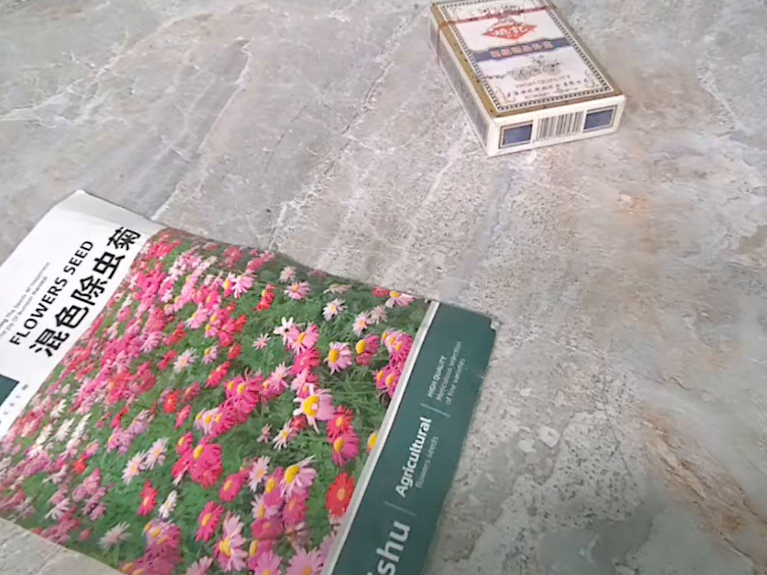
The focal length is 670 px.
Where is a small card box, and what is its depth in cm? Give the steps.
Pixel: (533, 85)
Opposite edges: (451, 81), (589, 55)
Apparent size = √((589 − 451)² + (81 − 55)²) = 140 px
Physical size ≈ 6.6 cm
Distance from the camera = focal length × physical size / apparent size = 670 × 6.6 / 140 = 31.6 cm
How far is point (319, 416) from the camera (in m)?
0.208
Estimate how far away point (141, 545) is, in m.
0.183
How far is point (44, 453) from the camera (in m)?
0.199
